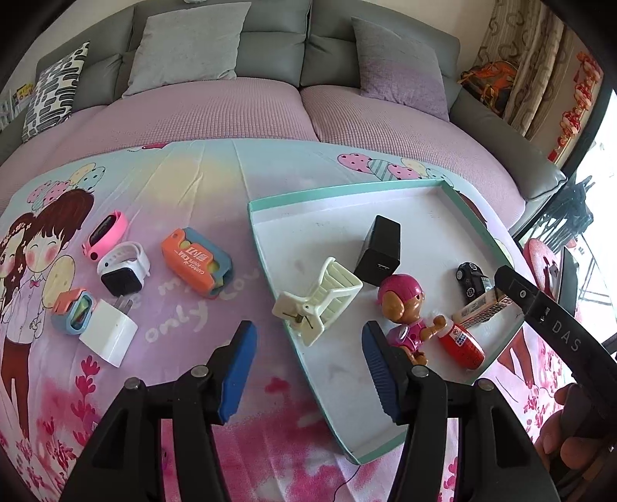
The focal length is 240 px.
<question>At what distance from the camera does the white watch @ (x=123, y=268) appear in centimeters?</question>
<answer>Roughly 15.3cm.</answer>
<question>How much is the distance from the red bottle @ (x=462, y=347) to the cream toy chair @ (x=320, y=300) in centimeters?</question>
<answer>That's roughly 14.5cm.</answer>
<question>The spot at (x=239, y=360) or the orange-and-blue case @ (x=196, y=262), farther from camera?</question>
<answer>The orange-and-blue case @ (x=196, y=262) is further away.</answer>
<question>Checking: how far is the black toy car @ (x=470, y=277) from my camera right now in centimeters?</question>
<answer>I'd estimate 21.6cm.</answer>
<question>What is the Euclidean distance between the white charger @ (x=110, y=336) and the pink watch @ (x=106, y=236) in centimeters?</question>
<answer>Around 9.8cm, point to point.</answer>
<question>How far does the black charger @ (x=380, y=251) sit from the spot at (x=381, y=114) in centimeters?</question>
<answer>Around 51.8cm, point to point.</answer>
<question>Compute the depth of the white charger @ (x=110, y=336) in camera coordinates. I need it in centimeters.</question>
<answer>I'd estimate 12.7cm.</answer>
